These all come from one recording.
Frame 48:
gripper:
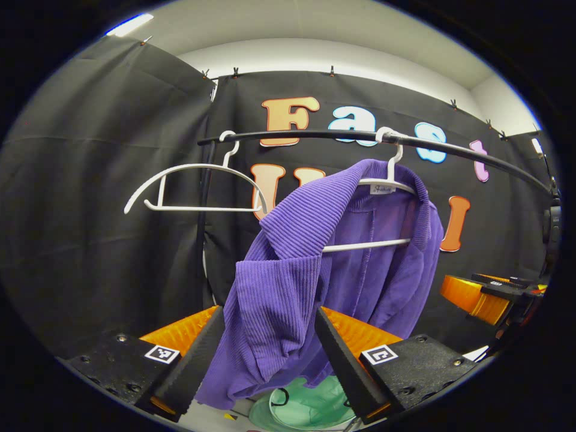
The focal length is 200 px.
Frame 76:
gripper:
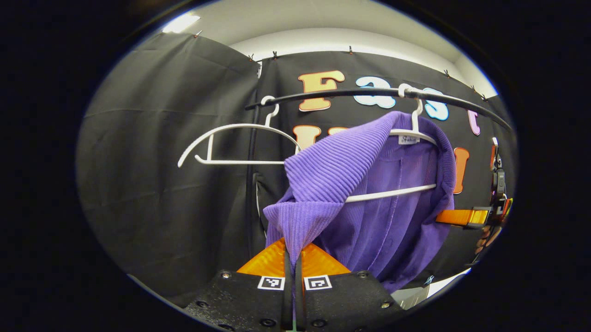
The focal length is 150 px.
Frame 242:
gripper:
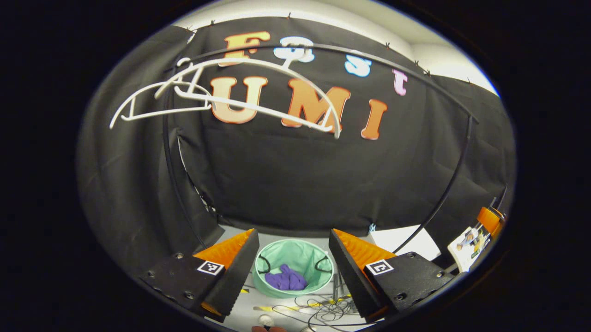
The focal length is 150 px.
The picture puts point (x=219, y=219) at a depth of 111.5 centimeters.
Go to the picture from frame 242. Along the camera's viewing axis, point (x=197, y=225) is 84.6 centimeters out.
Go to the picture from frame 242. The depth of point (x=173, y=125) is 62.6 centimeters.
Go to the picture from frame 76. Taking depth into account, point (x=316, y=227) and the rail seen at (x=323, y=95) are 25.6 centimeters apart.
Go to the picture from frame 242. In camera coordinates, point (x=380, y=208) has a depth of 106.8 centimeters.
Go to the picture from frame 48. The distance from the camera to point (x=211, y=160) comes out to 38.6 centimeters.
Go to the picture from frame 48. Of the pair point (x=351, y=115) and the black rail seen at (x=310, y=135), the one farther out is point (x=351, y=115).
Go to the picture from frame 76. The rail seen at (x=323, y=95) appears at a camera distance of 24.6 centimeters.
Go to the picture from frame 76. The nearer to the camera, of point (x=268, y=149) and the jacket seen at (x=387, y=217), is the jacket seen at (x=387, y=217).
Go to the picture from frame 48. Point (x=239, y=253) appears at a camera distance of 93.4 centimeters.
